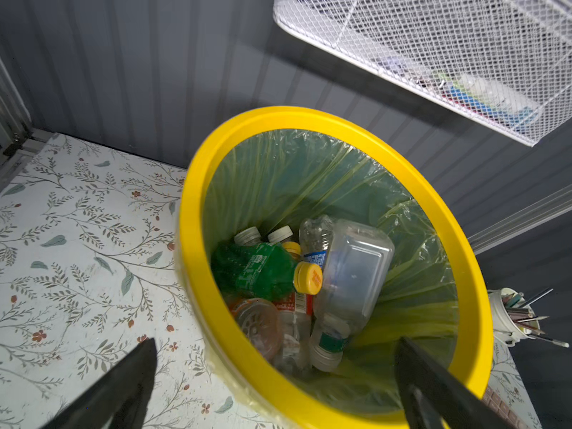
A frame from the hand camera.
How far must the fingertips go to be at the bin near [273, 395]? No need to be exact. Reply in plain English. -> Straight-line range from the fingertips to the bin near [273, 395]: 4 centimeters.
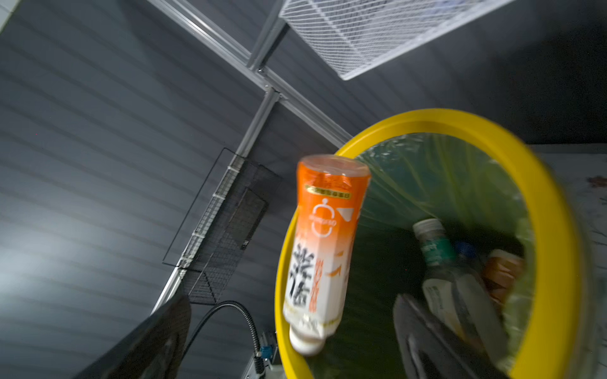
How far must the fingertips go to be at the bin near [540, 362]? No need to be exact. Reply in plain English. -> Straight-line range from the fingertips to the bin near [540, 362]: 11 centimeters.
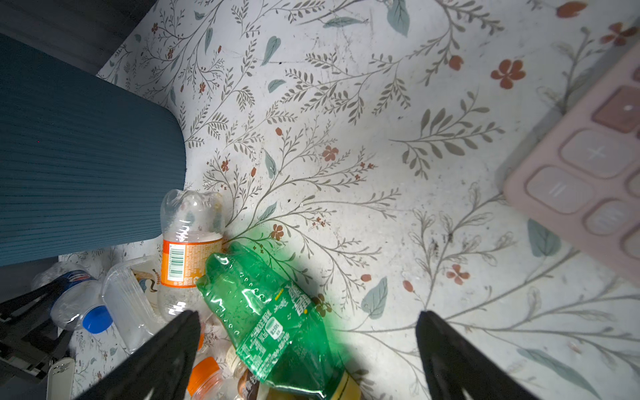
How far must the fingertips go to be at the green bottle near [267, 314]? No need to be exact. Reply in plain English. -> Straight-line range from the fingertips to the green bottle near [267, 314]: 10 centimeters.
